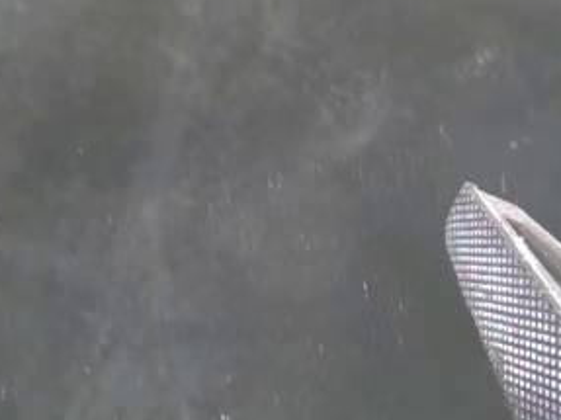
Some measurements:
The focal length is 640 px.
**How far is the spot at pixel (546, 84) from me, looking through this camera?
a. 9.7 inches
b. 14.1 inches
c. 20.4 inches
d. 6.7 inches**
b

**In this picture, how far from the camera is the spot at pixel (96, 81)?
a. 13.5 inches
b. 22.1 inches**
a

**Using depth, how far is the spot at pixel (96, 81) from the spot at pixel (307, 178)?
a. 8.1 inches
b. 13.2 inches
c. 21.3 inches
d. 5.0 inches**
d

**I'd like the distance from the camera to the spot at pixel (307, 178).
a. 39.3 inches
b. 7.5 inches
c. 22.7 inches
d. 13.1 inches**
d

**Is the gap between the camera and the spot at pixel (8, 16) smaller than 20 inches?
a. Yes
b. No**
a

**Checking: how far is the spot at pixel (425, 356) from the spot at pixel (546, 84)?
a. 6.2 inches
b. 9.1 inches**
a

